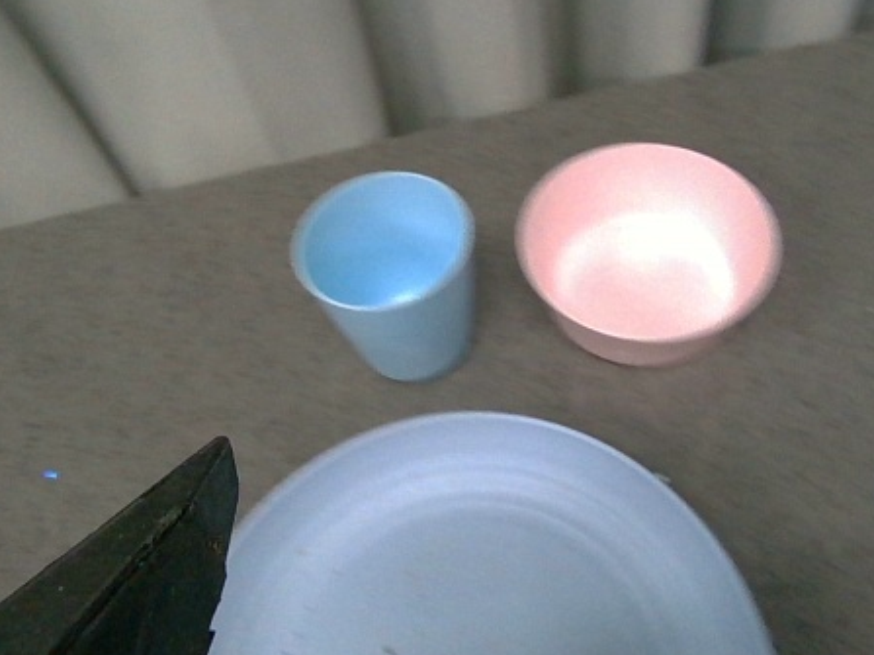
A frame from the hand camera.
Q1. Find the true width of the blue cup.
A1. 7.4 centimeters

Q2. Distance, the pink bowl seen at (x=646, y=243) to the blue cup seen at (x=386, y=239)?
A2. 13.8 centimeters

